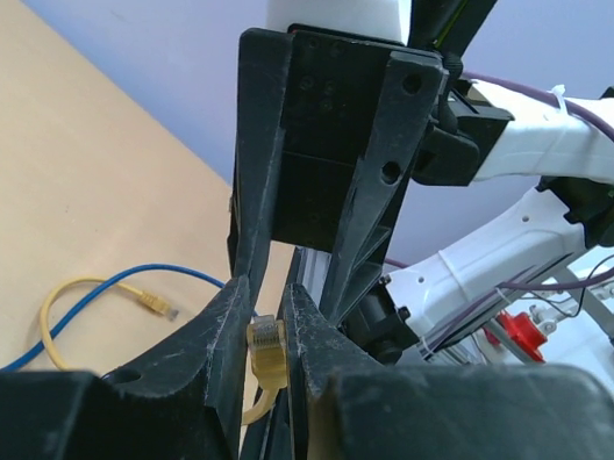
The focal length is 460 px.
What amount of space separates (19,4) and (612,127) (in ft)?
2.415

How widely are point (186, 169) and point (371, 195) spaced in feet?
1.752

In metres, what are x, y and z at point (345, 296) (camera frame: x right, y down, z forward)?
(0.016, 0.028, 0.190)

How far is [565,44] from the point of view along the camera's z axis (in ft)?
1.983

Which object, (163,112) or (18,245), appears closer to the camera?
(18,245)

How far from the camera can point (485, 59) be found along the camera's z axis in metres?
0.617

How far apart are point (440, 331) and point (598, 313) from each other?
0.253 metres

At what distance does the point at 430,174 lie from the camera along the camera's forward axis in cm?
29.2

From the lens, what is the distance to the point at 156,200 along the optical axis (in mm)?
558

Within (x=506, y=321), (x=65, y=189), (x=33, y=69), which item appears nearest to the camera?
(x=65, y=189)

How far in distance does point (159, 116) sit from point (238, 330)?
27.97 inches

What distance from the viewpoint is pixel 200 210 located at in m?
0.618

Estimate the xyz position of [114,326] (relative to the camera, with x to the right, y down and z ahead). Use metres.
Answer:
(-0.168, 0.085, 0.387)

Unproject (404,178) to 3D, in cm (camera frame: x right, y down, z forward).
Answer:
(3.9, -2.1, 18.7)

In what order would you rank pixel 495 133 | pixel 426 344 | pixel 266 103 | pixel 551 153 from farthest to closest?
1. pixel 426 344
2. pixel 551 153
3. pixel 495 133
4. pixel 266 103

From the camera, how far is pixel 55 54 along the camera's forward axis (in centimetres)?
60.8

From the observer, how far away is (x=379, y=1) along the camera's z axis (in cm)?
17.8

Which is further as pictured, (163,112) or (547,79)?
(163,112)

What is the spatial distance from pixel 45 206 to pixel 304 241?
0.314 m

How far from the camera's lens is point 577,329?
2269mm

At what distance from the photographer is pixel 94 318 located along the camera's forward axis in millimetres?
378

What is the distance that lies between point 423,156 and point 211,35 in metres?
0.533

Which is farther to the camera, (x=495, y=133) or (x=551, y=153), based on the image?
(x=551, y=153)
